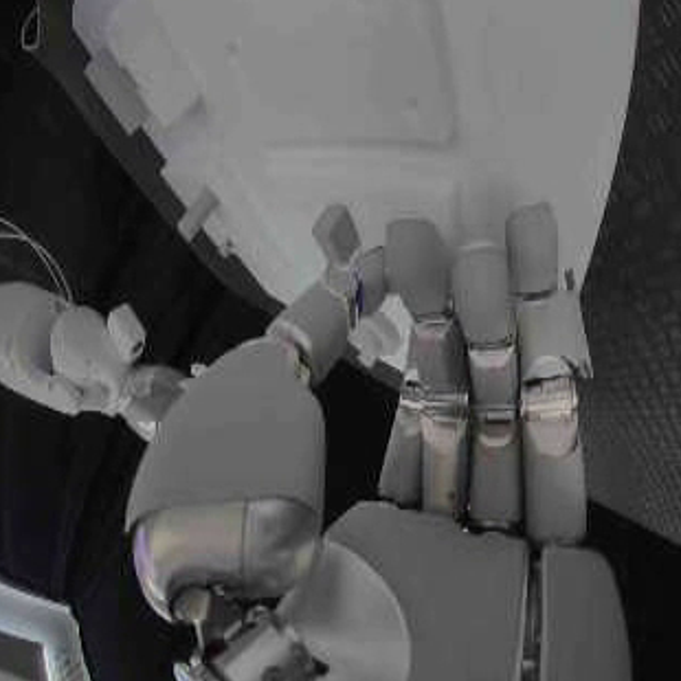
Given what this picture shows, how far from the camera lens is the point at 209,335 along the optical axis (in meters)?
1.165

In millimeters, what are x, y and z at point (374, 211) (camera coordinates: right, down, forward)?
(14, -45, 125)

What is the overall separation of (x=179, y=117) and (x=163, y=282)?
3.441 feet

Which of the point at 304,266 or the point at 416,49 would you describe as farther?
the point at 304,266

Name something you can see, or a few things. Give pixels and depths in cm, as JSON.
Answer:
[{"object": "board", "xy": [387, 5], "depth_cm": 5.7}]

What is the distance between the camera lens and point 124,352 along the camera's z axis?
317 millimetres

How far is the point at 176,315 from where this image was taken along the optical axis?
1.085 meters

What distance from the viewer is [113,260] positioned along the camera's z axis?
864 mm

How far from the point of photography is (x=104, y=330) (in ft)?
0.993

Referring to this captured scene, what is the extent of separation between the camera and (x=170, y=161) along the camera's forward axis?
26.1cm

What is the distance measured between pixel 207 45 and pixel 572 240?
0.170m

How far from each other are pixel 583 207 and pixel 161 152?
0.354 metres

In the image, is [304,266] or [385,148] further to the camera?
[304,266]

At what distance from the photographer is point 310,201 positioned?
0.150m

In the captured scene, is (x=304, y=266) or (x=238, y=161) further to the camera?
(x=304, y=266)

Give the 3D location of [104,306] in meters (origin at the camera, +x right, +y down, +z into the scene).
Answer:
(-0.852, -0.093, 0.877)

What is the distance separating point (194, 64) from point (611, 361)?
0.250 m

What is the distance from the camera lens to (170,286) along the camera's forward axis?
1.035m
